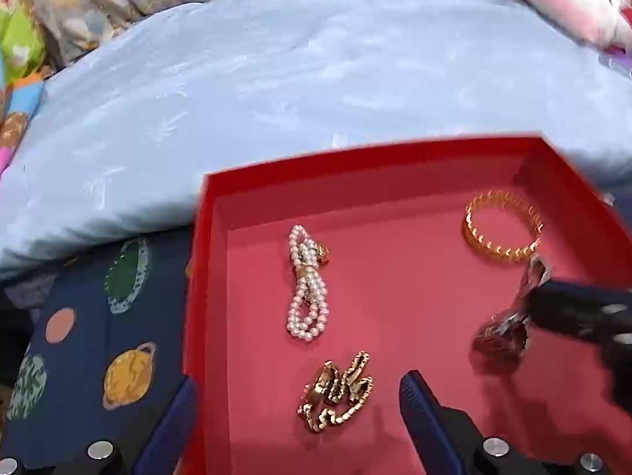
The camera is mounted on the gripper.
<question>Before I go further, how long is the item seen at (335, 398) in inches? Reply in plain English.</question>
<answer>Somewhere around 1.8 inches.</answer>
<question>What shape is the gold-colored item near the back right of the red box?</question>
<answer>A round ring</answer>
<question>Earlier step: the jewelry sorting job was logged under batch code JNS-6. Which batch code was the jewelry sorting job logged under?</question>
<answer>JNS-6</answer>
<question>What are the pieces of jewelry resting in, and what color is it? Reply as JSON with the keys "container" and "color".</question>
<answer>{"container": "open box or tray", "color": "red"}</answer>
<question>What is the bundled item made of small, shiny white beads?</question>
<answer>A string of pearl-like beads</answer>
